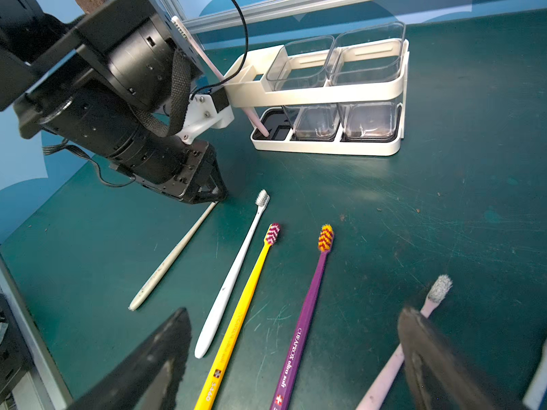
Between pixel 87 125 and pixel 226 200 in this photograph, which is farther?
pixel 226 200

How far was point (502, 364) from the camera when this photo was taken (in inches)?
6.30

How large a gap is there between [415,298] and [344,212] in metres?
0.107

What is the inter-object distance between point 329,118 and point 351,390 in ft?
0.896

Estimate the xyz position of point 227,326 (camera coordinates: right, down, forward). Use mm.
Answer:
(-47, 118, 253)

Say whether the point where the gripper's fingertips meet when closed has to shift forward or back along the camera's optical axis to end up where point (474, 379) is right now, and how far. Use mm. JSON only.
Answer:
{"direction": "back", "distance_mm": 38}

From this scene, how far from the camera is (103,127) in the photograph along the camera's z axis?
0.205m

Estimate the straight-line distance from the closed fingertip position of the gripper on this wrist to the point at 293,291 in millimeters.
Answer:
153

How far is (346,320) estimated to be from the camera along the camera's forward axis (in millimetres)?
213

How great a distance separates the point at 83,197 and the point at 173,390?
56.7 centimetres

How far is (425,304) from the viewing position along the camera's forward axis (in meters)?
0.193

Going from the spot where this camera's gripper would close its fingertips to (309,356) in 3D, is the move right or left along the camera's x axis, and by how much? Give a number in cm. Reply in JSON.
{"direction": "right", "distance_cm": 2.5}

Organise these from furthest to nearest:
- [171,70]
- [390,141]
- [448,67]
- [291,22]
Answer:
[291,22]
[448,67]
[390,141]
[171,70]

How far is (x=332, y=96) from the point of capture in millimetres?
252

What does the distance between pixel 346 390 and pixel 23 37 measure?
0.329 m

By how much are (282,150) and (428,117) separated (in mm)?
211

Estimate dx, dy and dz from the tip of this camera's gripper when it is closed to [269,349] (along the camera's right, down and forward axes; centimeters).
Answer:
(-1.0, 8.2, 12.8)

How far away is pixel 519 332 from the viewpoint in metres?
0.164

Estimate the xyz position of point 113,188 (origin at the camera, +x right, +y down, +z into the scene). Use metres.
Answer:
(-0.324, -0.034, 0.493)

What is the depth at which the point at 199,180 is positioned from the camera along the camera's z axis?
0.270 meters

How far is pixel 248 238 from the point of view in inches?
11.68

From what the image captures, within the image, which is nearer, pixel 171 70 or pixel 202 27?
pixel 171 70

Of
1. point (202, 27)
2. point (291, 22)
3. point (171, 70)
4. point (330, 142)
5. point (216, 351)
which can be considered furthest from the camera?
point (202, 27)

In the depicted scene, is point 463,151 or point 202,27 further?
point 202,27

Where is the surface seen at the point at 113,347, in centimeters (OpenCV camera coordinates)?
(-18.5, 15.4, 29.2)

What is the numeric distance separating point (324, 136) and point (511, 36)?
1.102ft

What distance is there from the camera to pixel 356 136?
0.300 meters
